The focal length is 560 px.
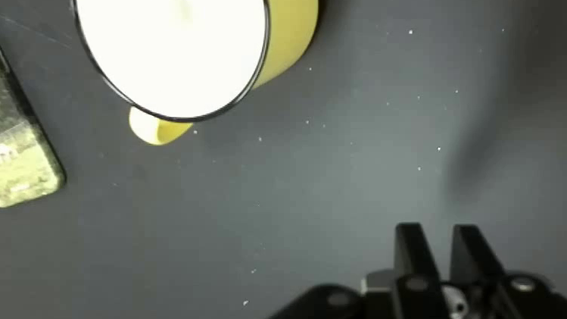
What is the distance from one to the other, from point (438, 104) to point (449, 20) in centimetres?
4.6

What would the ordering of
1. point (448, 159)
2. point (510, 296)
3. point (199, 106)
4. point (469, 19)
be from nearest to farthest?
point (510, 296)
point (199, 106)
point (469, 19)
point (448, 159)

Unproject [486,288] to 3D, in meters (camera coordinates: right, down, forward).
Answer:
(0.049, 0.031, 0.130)

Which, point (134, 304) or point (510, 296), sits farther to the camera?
point (134, 304)

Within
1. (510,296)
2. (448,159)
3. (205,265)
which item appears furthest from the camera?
(205,265)

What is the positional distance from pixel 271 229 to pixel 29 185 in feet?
0.62

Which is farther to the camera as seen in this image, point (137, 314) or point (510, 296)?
point (137, 314)

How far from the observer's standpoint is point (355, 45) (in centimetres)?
31.7

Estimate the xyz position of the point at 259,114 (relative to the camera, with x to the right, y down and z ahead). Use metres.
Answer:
(-0.014, -0.028, 0.354)

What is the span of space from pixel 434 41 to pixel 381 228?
0.12m

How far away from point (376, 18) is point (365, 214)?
4.75 inches

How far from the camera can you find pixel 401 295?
0.391 feet

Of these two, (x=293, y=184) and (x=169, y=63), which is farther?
(x=293, y=184)

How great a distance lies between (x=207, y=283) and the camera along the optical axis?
1.371 feet

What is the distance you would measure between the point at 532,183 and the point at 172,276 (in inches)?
10.58

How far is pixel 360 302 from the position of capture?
0.387 feet

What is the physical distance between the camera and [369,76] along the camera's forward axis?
31.9 cm

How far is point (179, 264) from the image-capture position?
422 millimetres

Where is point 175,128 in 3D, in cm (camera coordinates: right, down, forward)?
(-5.8, -1.6, 31.0)

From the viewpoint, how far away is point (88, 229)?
442 mm

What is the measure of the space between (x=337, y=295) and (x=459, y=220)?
232 mm

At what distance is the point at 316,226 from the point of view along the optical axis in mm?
367

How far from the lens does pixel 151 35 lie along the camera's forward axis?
0.26 metres
